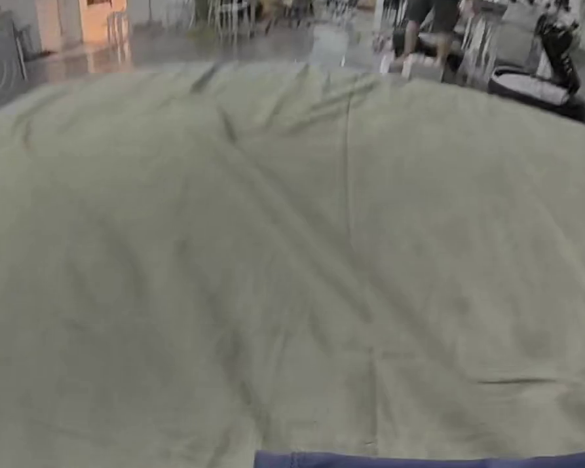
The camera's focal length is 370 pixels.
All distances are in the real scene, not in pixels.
point-to-point distance point 219,306–point 109,427 = 8cm.
point 109,427 distance from viewpoint = 13cm.
point 107,388 distance from viewpoint = 15cm.
point 219,306 distance from lens = 18cm.
point 42,262 vs point 559,391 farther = Point 42,262.
closer: point 239,278 or point 452,208 = Point 239,278.
